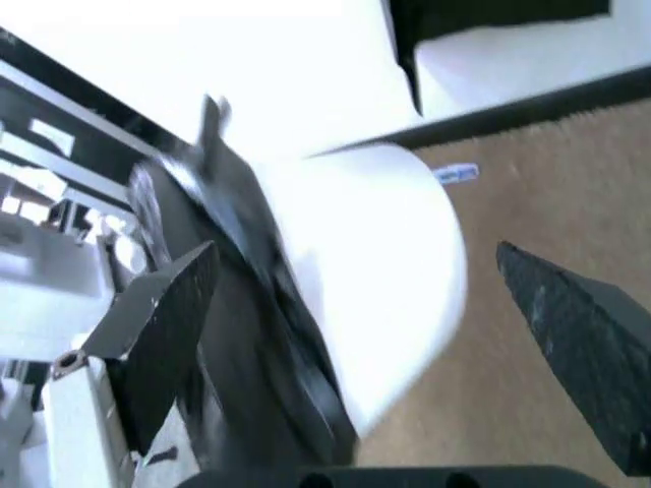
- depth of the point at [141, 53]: 60.1 cm.
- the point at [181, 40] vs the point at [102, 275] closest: The point at [181, 40].
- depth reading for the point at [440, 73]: 51.0 cm.
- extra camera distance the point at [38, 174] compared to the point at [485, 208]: 45.6 cm.
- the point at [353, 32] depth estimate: 46.8 cm.
